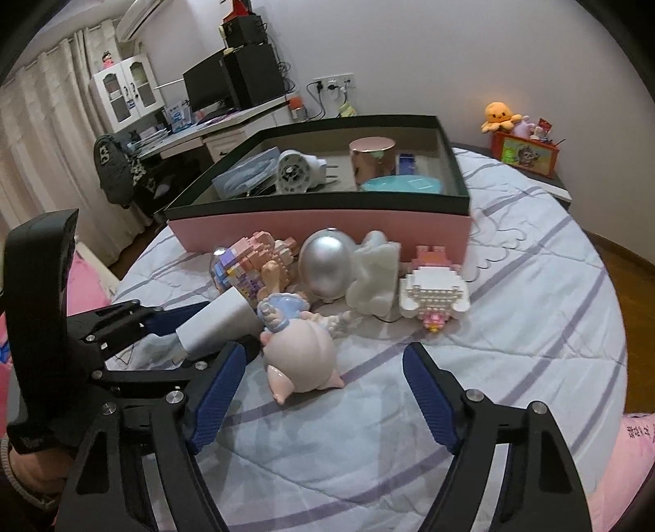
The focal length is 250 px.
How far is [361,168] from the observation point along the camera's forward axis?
0.232m

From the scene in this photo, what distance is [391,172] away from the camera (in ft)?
0.750

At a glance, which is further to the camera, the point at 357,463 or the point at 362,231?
the point at 362,231

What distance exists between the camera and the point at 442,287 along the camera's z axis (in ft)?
0.437

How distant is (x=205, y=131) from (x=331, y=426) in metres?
1.416

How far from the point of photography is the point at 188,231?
23.2cm

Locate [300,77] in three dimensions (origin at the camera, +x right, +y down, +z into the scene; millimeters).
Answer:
(-129, -1200, 1129)

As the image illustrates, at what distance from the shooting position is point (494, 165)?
25.5 centimetres

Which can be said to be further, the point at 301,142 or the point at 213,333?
the point at 301,142

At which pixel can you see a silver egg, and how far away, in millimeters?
(328, 266), 157 millimeters

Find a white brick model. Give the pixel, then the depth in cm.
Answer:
(434,295), 13.4 cm

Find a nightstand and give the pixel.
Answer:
[561,192]

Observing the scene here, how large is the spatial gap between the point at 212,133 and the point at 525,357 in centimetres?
143.3

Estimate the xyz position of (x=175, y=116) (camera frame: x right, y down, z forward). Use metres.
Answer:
(-1.321, -1.479, 1.629)

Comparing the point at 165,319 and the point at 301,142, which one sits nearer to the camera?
the point at 165,319

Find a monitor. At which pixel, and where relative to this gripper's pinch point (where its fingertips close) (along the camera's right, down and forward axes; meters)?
[213, 86], offset (-0.720, -1.316, 1.052)

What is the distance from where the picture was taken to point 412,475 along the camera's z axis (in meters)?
0.090

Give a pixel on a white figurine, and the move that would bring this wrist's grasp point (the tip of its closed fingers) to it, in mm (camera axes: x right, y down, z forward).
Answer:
(375, 278), offset (28, -38, 11)

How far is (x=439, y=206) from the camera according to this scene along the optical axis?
0.460 ft

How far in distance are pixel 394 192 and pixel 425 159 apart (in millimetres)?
199

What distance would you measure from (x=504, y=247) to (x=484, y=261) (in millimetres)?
29

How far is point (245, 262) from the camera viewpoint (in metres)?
0.155
